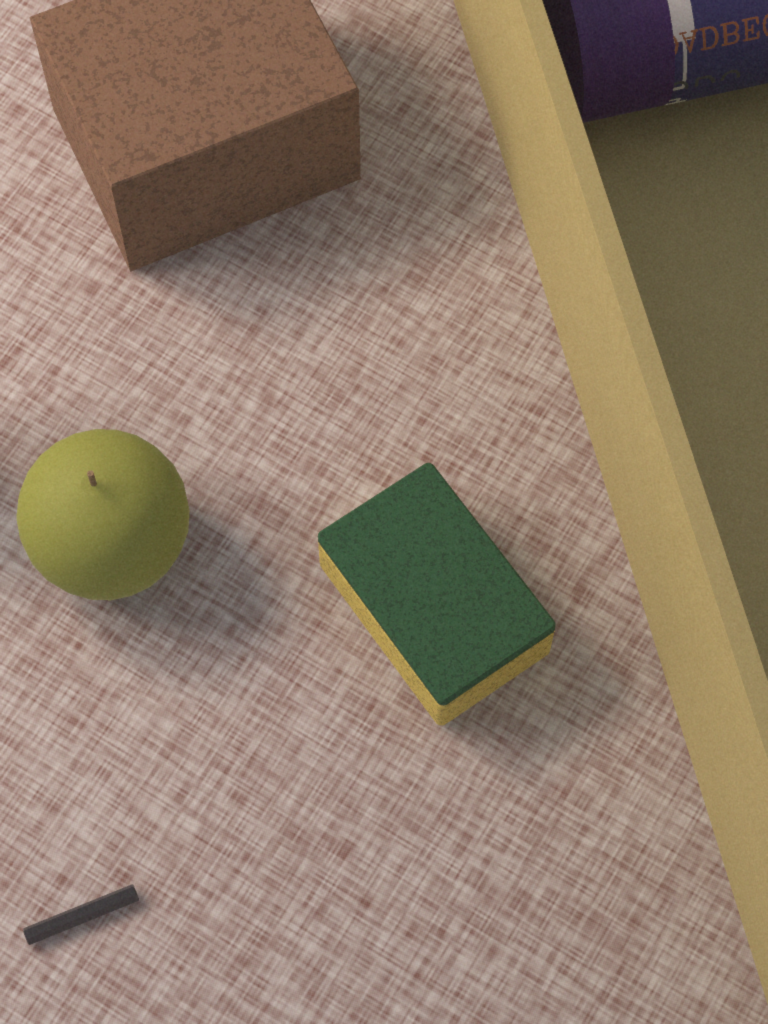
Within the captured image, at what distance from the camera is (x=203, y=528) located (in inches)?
35.10

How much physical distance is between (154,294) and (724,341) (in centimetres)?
24.5

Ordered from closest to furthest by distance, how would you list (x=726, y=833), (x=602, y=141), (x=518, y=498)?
1. (x=726, y=833)
2. (x=518, y=498)
3. (x=602, y=141)

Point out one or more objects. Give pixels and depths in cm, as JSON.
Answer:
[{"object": "box", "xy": [198, 113], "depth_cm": 88.3}]

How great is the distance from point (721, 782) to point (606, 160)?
11.65 inches

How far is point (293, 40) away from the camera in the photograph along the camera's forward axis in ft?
2.941

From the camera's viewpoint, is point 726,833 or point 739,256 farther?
point 739,256

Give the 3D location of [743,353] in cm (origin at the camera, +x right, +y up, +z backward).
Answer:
(15.3, 6.7, -91.8)

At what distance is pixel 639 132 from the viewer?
0.960 m

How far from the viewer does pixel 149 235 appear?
0.916 m

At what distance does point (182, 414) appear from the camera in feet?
2.989

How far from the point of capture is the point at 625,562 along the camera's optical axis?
88.6cm

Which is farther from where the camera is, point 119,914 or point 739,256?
point 739,256

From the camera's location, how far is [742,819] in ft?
2.587

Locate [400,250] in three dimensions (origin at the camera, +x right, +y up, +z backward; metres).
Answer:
(0.007, 0.114, -0.941)

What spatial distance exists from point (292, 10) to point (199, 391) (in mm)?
164

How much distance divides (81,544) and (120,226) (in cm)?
14.9

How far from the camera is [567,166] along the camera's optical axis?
829 millimetres
